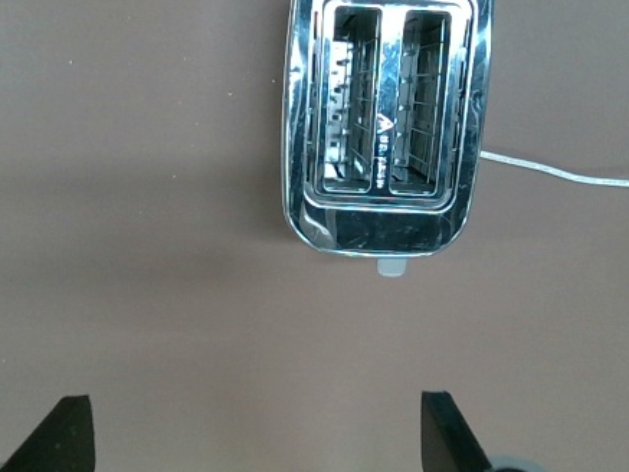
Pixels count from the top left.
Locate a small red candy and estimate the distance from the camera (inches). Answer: I don't see any small red candy in this image.
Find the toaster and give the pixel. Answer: <390, 134>
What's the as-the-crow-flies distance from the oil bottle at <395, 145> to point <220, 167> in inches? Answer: I can't answer that: there isn't an oil bottle in the photo.
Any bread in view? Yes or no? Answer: No
